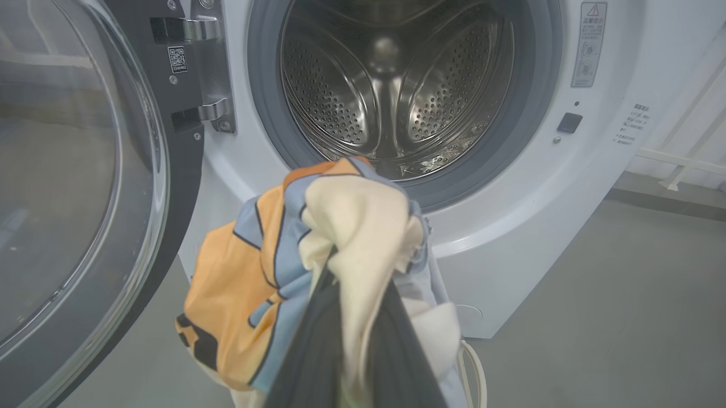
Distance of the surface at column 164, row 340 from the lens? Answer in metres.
Around 0.485 metres

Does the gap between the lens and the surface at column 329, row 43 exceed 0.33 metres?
Yes

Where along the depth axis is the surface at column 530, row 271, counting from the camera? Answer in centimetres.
Around 44.0 centimetres

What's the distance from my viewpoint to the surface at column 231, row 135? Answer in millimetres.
Around 317 millimetres

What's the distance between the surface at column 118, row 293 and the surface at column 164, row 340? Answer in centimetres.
Around 34.1 centimetres

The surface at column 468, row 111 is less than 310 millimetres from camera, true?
No

